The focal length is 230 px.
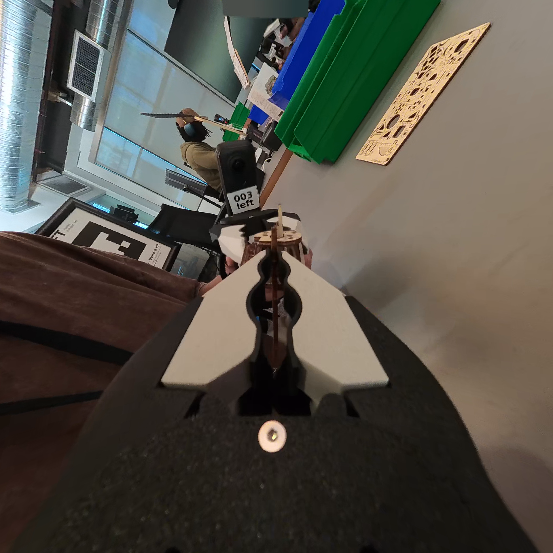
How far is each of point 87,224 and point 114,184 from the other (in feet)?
17.061

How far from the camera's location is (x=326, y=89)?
1.248 feet

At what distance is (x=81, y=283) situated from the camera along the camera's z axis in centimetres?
28.2

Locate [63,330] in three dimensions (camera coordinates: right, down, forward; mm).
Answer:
(-219, 56, 239)

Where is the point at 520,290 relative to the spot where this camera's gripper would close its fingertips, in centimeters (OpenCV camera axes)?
(16.1, 2.4, 0.0)

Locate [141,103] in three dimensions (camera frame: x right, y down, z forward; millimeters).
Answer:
(-2430, -3113, 4169)

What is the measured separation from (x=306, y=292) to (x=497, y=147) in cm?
23.7

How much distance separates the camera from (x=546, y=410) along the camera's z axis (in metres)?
0.125

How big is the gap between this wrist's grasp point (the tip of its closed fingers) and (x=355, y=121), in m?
0.406

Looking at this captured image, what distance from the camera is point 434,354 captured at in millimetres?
181

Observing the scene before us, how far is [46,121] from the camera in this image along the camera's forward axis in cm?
368.0

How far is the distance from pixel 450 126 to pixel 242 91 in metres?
4.858

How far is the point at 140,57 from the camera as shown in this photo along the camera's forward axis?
385.7cm

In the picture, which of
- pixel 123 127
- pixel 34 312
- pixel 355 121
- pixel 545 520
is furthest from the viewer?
pixel 123 127

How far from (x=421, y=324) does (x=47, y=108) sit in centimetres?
564.7

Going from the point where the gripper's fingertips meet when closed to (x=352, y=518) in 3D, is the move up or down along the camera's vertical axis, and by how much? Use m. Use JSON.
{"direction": "down", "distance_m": 0.056}

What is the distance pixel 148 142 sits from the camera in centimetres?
450.1

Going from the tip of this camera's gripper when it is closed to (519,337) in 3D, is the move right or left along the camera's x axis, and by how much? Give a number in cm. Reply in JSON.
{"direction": "right", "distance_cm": 15.2}

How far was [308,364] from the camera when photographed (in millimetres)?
69

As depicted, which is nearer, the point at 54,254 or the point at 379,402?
the point at 379,402

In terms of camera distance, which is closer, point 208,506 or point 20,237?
point 208,506

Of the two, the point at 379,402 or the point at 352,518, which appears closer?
the point at 352,518

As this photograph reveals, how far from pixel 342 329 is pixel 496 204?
19.8 cm

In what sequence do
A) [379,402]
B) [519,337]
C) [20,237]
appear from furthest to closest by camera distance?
[20,237]
[519,337]
[379,402]

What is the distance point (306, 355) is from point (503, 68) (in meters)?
0.343

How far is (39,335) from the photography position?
22.2cm

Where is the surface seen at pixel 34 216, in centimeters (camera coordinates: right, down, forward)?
(-312.1, -77.5, 299.5)
